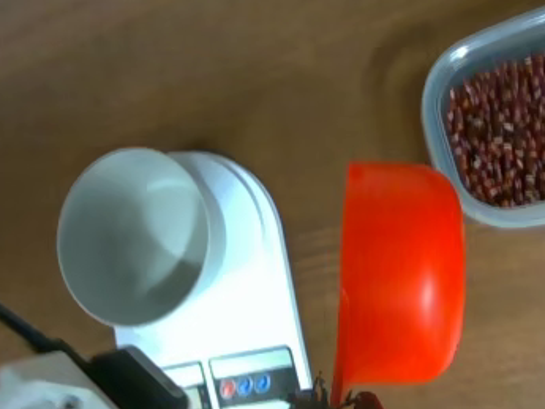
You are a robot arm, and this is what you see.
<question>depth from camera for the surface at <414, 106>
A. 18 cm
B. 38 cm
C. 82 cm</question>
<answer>B</answer>
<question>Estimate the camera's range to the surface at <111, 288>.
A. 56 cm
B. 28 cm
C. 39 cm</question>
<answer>C</answer>
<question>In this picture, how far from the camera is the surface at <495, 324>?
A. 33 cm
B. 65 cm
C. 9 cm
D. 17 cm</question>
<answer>A</answer>
